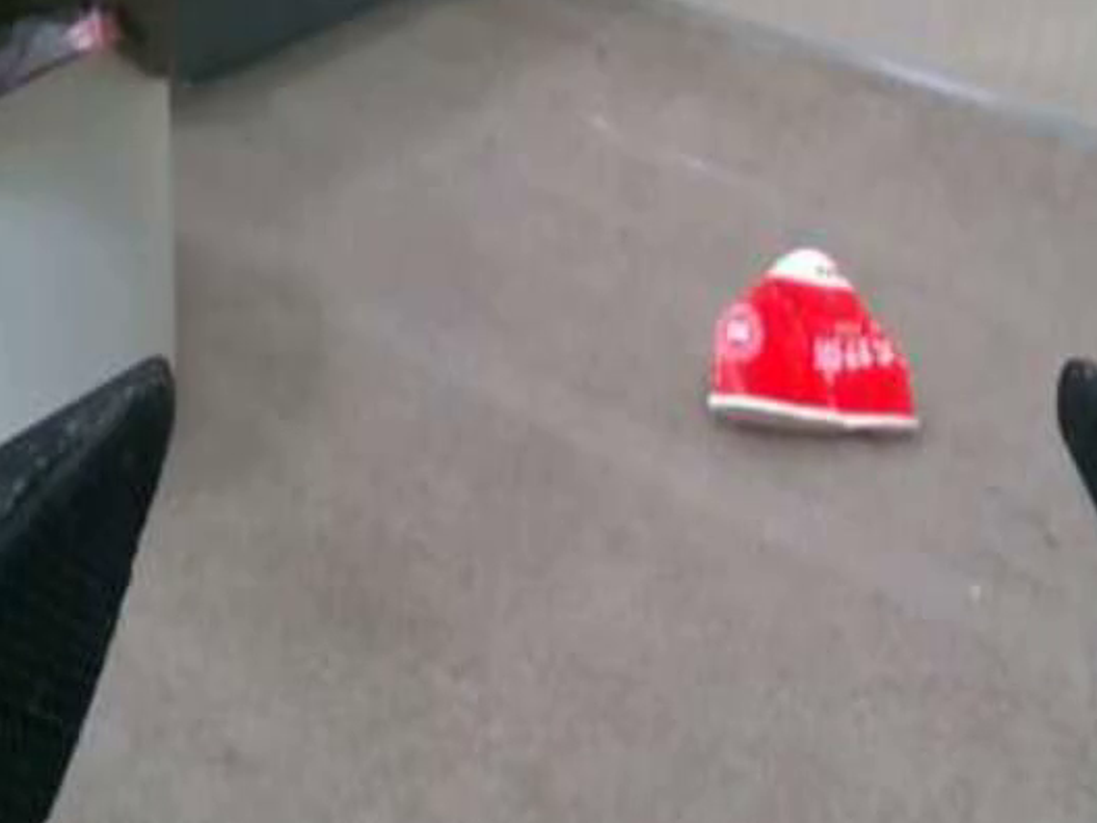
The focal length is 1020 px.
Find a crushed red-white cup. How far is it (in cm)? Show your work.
Pixel: (809, 362)
Edge pixels: (713, 340), (894, 340)
Size in the image = 894 - 713 = 181 px
True size ≈ 14.1 cm
Depth = focal length · true size / size in the image = 1020 · 14.1 / 181 = 79.5 cm
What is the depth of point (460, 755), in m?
0.50
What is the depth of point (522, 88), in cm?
124.0
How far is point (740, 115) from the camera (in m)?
1.23
